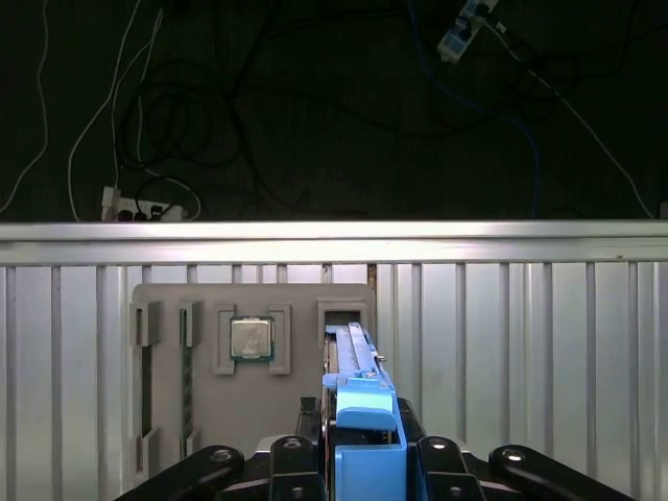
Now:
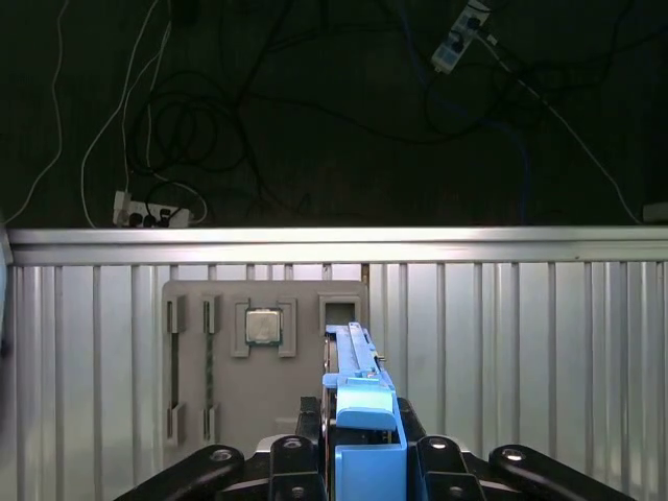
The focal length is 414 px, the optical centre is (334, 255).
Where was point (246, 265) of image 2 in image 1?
[232, 266]
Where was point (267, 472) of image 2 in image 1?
on the gripper
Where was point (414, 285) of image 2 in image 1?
[429, 289]
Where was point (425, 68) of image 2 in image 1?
[430, 57]
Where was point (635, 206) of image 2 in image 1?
[650, 203]
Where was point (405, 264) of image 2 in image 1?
[419, 265]
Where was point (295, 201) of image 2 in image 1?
[294, 198]
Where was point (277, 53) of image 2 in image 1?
[274, 42]
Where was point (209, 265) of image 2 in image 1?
[188, 266]
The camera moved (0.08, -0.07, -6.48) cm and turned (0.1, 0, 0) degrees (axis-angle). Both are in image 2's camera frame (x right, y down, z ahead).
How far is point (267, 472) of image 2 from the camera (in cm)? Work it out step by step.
In image 1: it moves with the camera, so can't triangulate
Estimated depth ~ 10.5 cm
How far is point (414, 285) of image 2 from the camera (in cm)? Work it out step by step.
In image 1: (429, 289)
Lens distortion: small
With the camera's turn undone = (429, 289) rotated by (-0.1, 0, 0) degrees = (429, 290)
Parallax in x = 429 - 414 = 15 px
Pixels from centre = 429 - 334 = 95 px
Depth = (focal length * move right - pixels from centre * move ahead) / parallax = (414 * 0.08 - 95 * (-6.48)) / 15 = (33.12 - (-615.6)) / 15 = 648.72 / 15 = 43.2 cm
